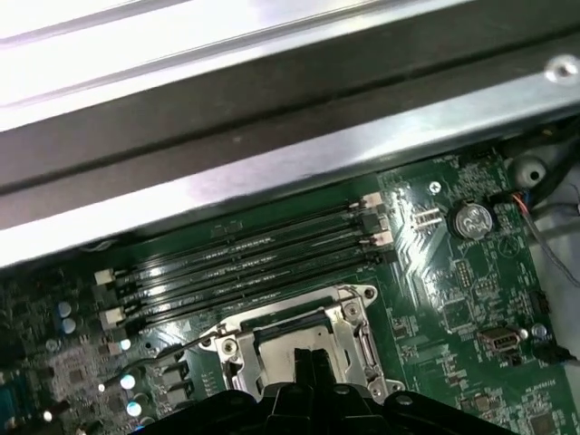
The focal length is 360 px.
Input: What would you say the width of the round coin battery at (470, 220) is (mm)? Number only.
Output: 22
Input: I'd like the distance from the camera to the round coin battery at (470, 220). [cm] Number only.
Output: 19.7
